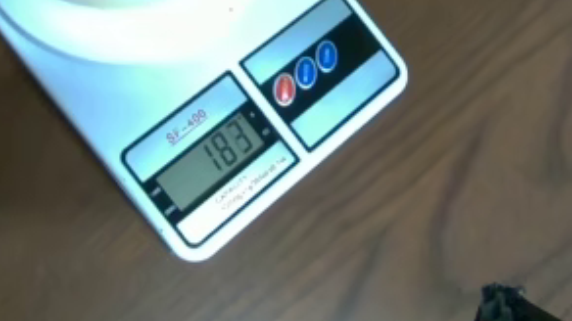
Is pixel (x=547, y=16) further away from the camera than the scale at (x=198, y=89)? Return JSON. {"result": true}
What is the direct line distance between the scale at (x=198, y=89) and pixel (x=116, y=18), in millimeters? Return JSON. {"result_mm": 52}
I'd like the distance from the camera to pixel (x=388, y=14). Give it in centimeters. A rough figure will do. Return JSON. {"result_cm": 35}
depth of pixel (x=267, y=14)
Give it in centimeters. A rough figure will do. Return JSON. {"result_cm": 31}
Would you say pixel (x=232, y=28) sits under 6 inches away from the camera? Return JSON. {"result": false}
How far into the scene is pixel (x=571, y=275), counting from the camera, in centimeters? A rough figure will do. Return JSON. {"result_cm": 34}
